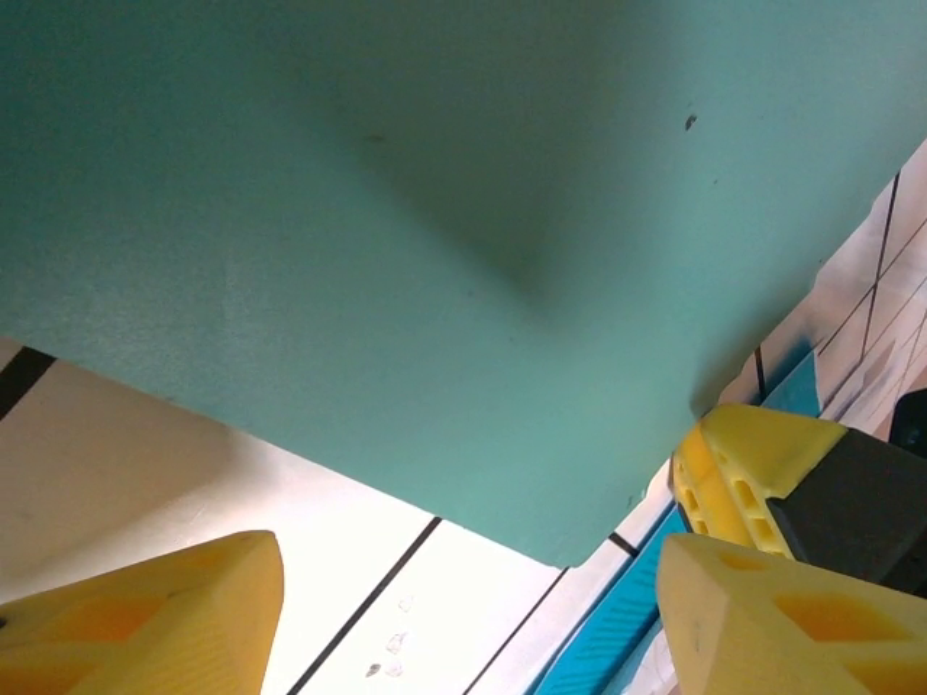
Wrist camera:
Q1. depth of the folder at <362, 217>
A1. 9 centimeters

Q2. If the gripper were to line up with the folder at <362, 217>, would it shift left or right?
A2. left

Q3. wrist cam says up or down from the tool axis for the folder at <362, 217>?
A3. up

